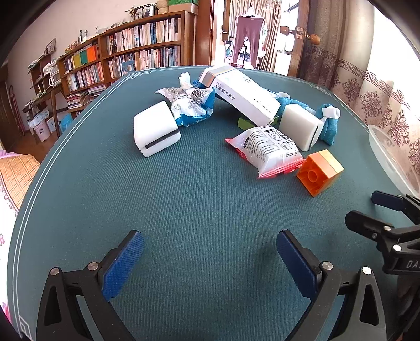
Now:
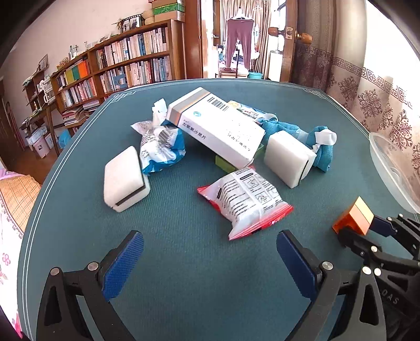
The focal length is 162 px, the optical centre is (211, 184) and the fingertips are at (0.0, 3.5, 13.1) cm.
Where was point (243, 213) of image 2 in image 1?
[271, 154]
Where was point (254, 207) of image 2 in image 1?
[279, 151]
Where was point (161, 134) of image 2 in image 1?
[193, 92]
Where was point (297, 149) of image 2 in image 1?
[309, 116]
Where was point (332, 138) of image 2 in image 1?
[336, 114]
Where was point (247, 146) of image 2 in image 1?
[268, 109]
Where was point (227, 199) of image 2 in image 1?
[255, 143]
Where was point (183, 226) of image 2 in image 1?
[212, 169]
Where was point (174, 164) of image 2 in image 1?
[201, 121]
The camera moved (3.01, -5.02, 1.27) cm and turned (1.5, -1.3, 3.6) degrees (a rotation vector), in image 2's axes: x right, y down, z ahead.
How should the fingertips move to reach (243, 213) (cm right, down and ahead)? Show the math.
Match in image 1: (271, 154)
Lens distortion: small
Without the rotation = (271, 154) rotated by (-1.5, 1.3, -3.6) degrees = (273, 154)
Parallax in y = 154 - 213 = -59 px
Pixels from centre = 154 - 184 = -30 px
Depth = (focal length * move down - pixels from centre * move ahead) / parallax = (162 * (-5.02) - (-30) * 1.27) / (-59) = (-813.24 - (-38.1)) / (-59) = -775.14 / (-59) = 13.1 cm
Right of the camera = (x - centre x) * depth / focal length = (243 - 211) * 13.1 / 162 = 2.6 cm
Down from the camera = (y - centre y) * depth / focal length = (213 - 184) * 13.1 / 162 = 2.3 cm
From the fingertips = (right, down, depth) - fingertips = (2.6, 2.3, 13.1) - (0.0, 3.5, 13.1) = (2.6, -1.2, 0.0) cm
Would closing now pinch that exact spot? maybe
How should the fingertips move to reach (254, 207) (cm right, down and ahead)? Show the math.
Match in image 1: (279, 151)
Lens distortion: too large to triangulate
Estimated depth ~ 12.7 cm
Right of the camera ~ 3.5 cm
Down from the camera ~ 1.9 cm
From the fingertips = (right, down, depth) - fingertips = (3.5, 1.9, 12.7) - (0.0, 3.5, 13.1) = (3.5, -1.6, -0.4) cm
Would closing now pinch that exact spot? maybe
